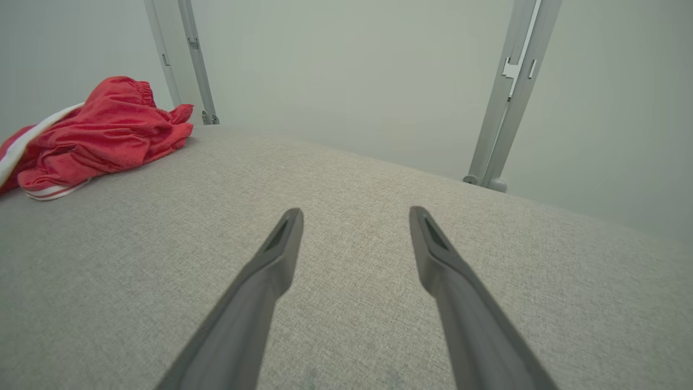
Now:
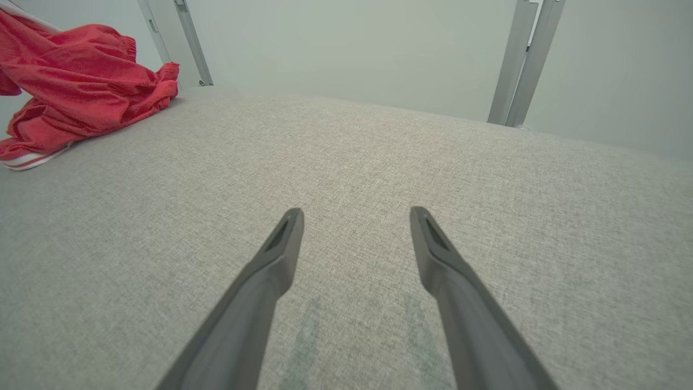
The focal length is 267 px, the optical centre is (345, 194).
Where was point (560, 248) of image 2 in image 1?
[514, 306]
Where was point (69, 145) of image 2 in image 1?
[90, 179]
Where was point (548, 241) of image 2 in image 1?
[506, 299]
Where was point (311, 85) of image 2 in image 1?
[310, 127]
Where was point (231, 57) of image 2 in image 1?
[236, 94]
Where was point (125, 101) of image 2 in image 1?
[146, 141]
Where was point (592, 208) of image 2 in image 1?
[542, 272]
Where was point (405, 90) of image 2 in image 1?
[396, 140]
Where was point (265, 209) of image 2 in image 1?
hidden
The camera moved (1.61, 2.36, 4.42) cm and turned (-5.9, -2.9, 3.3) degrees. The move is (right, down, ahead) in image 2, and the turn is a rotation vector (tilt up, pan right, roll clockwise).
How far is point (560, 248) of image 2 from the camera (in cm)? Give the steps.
Match in image 1: (514, 306)
Lens distortion: small
With the camera's turn undone = (514, 306) rotated by (5.9, 2.9, -3.3) degrees = (533, 268)
Disparity in x = 533 - 560 = -27 px
Pixels from centre = 533 - 345 = 188 px
Depth = (focal length · move right - pixels from centre · move ahead) / disparity = (267 · 1.61 - 188 · 4.42) / (-27) = (429.87 - 830.96) / (-27) = -401.09 / (-27) = 14.9 cm
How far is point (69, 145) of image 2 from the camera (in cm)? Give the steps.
Match in image 1: (90, 179)
Lens distortion: too large to triangulate
Depth ≈ 31.3 cm
